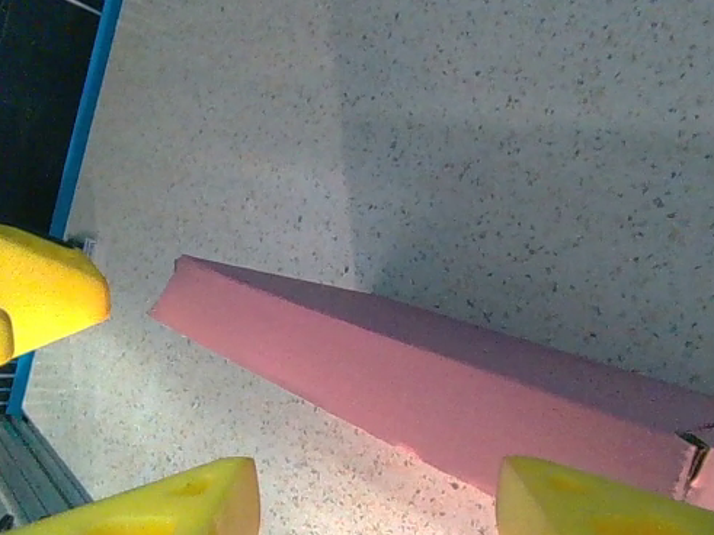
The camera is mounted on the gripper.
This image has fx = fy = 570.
What's the remaining forward stroke to the paper box @ (470, 378)? Answer: around 46 millimeters
Test item: indicate whether the paper box @ (470, 378) is located left or right of the gripper. Answer: right
